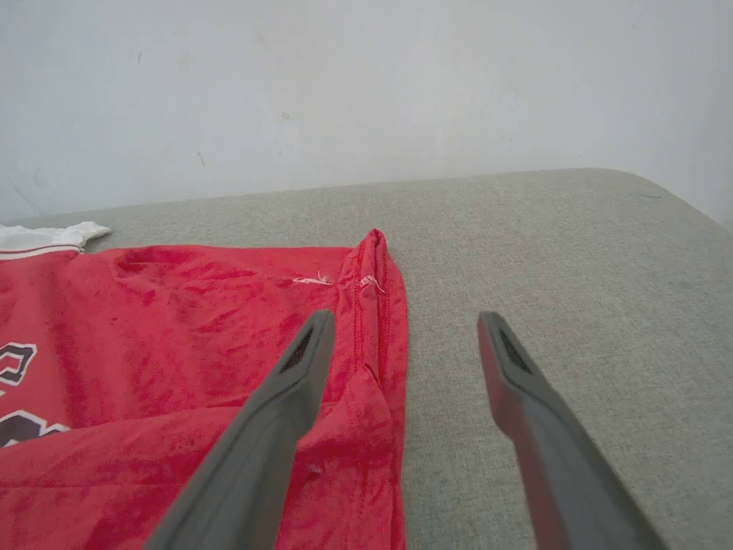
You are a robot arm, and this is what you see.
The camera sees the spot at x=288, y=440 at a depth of 0.080 m.
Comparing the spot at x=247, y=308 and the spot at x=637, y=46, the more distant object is the spot at x=637, y=46.
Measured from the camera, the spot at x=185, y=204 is 0.413 m away.
